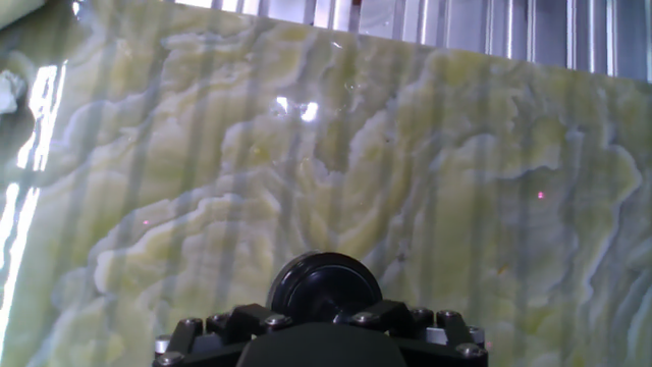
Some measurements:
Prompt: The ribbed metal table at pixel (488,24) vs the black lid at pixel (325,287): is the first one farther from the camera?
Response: yes

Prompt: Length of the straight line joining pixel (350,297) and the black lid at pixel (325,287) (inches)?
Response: 0.5 in

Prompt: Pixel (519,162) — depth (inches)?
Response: 15.8 in

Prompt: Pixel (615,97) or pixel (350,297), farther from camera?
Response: pixel (615,97)

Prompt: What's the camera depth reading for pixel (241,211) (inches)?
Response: 14.5 in

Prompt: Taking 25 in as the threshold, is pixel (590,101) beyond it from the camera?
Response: no

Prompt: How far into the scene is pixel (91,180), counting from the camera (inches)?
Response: 14.2 in

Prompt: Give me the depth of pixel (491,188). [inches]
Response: 15.6 in

